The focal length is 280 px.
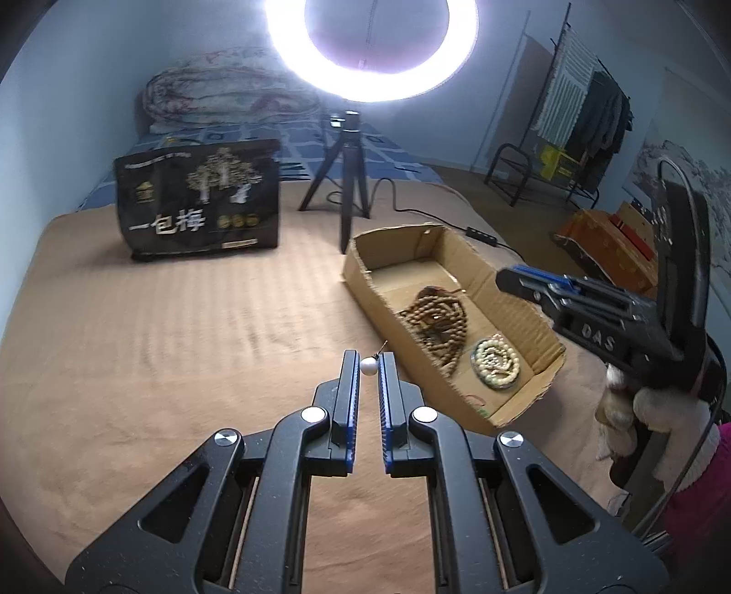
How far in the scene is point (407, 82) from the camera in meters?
0.293

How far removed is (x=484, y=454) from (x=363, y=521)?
7.10 inches

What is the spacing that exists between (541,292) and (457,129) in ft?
6.718

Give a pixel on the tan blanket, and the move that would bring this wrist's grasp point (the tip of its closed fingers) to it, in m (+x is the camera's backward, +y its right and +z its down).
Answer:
[160,343], offset (-0.107, -0.219, 0.024)

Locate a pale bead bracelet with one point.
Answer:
(497, 363)

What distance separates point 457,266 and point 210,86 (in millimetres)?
1020

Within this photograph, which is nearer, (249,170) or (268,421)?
(268,421)

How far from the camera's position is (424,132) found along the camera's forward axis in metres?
1.708

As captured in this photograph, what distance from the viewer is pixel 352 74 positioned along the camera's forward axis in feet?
0.913

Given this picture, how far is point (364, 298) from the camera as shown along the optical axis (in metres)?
0.314

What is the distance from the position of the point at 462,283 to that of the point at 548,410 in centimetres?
22.0

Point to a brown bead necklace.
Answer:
(437, 320)

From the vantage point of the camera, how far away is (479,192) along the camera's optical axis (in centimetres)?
173.0

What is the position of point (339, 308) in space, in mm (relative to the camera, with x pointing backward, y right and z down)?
(-332, -32, 24)

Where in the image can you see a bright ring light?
[370, 50]

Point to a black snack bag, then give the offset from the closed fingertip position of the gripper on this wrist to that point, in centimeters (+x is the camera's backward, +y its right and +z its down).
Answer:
(199,199), offset (-17.3, -21.5, -14.9)

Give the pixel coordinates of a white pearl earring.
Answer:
(368, 366)

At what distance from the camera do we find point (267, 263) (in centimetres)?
35.9

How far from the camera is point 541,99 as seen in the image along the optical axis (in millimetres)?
1292

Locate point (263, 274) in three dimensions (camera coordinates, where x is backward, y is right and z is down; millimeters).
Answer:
(-345, -132, -18)

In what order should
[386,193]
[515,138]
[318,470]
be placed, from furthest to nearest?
1. [515,138]
2. [386,193]
3. [318,470]

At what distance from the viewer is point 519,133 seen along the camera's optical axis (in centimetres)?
188.5

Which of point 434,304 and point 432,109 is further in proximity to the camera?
point 432,109
